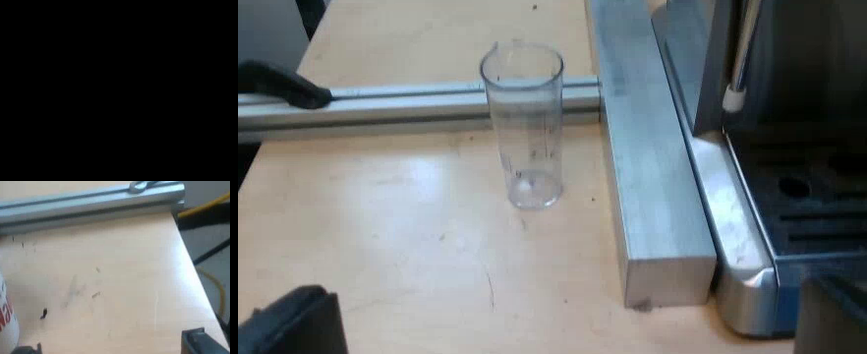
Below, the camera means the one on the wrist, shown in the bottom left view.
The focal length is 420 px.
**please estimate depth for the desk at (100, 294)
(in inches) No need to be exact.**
approx. 17 in

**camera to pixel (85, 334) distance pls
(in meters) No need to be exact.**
approx. 0.40 m

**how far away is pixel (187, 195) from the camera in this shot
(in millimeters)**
approx. 1626 mm

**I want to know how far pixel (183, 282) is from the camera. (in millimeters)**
approx. 443 mm

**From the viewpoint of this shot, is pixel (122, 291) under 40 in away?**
yes

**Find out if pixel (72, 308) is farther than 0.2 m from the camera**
yes

